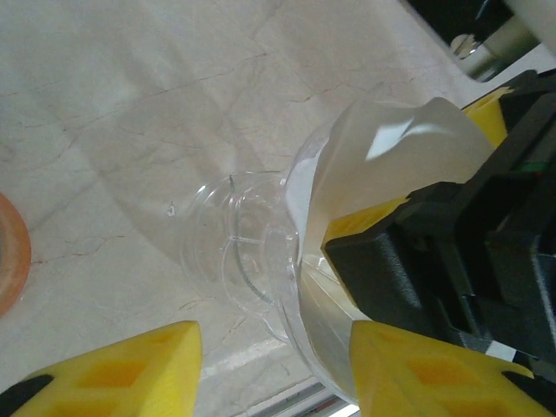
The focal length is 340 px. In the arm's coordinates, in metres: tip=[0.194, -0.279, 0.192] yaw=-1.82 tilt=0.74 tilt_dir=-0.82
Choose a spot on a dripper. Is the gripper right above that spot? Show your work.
Dripper: at (239, 252)
Spot straight below the gripper: (169, 291)
Error right in the picture ≈ 0.053 m
Error up in the picture ≈ 0.028 m
Picture right, in the arm's axes = (cos(yaw), sin(yaw)) = (cos(-1.82), sin(-1.82)) = (-0.247, -0.969)
Picture up, in the arm's axes = (-sin(yaw), cos(yaw)) = (0.969, -0.247)
Move = error right × picture right + error up × picture up = 0.053 × (-0.247, -0.969) + 0.028 × (0.969, -0.247) = (0.014, -0.058) m
Target = tip + move = (0.194, -0.279) + (0.014, -0.058) = (0.208, -0.337) m
Distance to move = √(0.014² + (-0.058)²) = 0.060 m
Lined up (within 0.02 m)? 0.060 ≥ 0.02, so no
